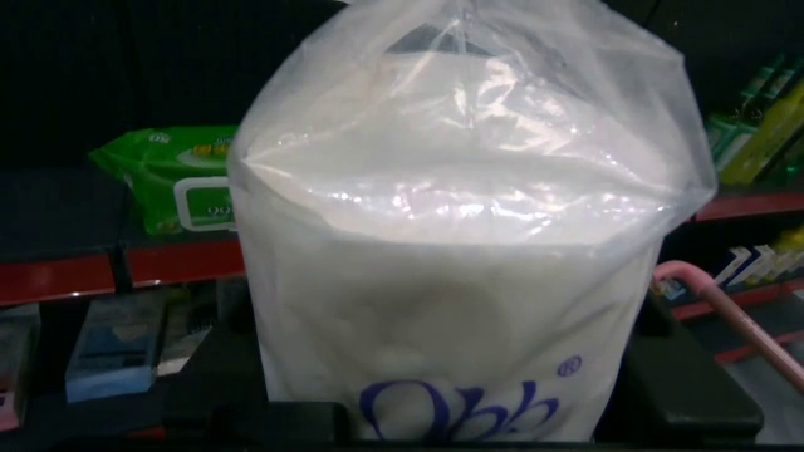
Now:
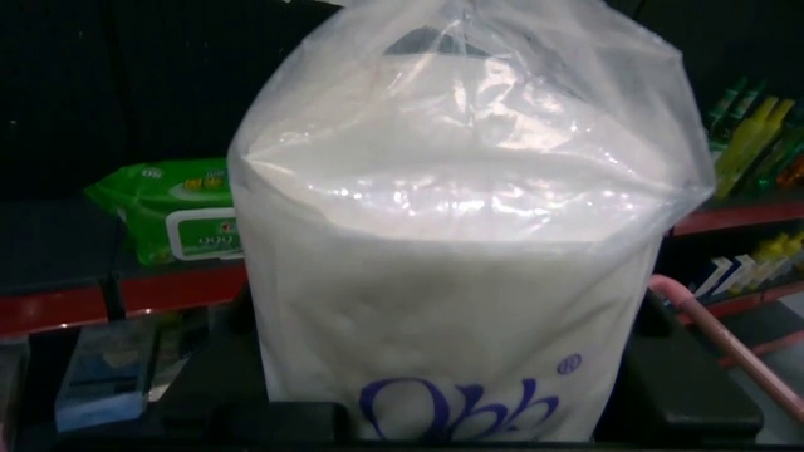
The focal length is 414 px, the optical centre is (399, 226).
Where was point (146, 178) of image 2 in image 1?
[153, 143]
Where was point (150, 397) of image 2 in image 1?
[158, 371]
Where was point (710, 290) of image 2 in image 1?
[726, 281]
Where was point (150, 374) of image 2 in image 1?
[158, 349]
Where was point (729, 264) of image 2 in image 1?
[748, 254]
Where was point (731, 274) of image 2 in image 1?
[749, 265]
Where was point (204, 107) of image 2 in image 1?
[214, 77]
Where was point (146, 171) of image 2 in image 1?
[153, 136]
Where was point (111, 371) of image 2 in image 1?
[120, 344]
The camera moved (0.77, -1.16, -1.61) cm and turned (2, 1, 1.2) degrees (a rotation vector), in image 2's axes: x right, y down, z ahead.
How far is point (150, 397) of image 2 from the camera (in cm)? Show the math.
Same point in image 1: (158, 371)
Lens distortion: small
Corrected for the turn = (158, 371) rotated by (-2, -1, -1.2) degrees = (148, 394)
Disparity in y = 394 − 397 = -3 px, too small to triangulate
Depth by eye ≈ 66.2 cm
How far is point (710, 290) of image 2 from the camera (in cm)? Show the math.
Same point in image 1: (726, 281)
Lens distortion: small
Corrected for the turn = (726, 281) rotated by (-2, -1, -1.2) degrees = (717, 288)
Disparity in x = 717 − 710 = 7 px, too small to triangulate
Depth by eye ≈ 106.6 cm
